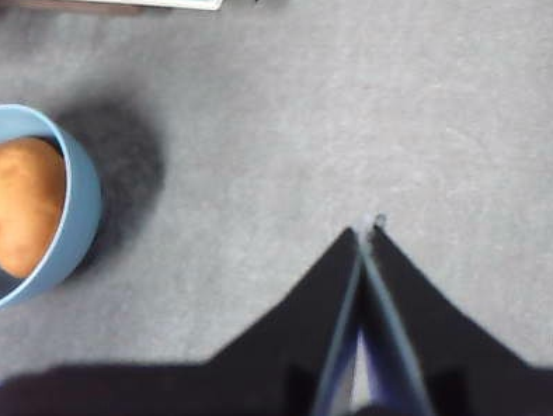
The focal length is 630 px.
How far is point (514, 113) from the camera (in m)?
0.340
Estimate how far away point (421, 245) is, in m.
0.334
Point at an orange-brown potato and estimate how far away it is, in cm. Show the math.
Position in the image: (17, 180)
Opposite edges: (16, 139), (16, 277)
Apparent span = 277 - 139 = 138 px
True span ≈ 8.0 cm
Distance = focal length * true span / apparent span = 630 * 8.0 / 138 = 36.5 cm
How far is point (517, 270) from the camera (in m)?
0.317
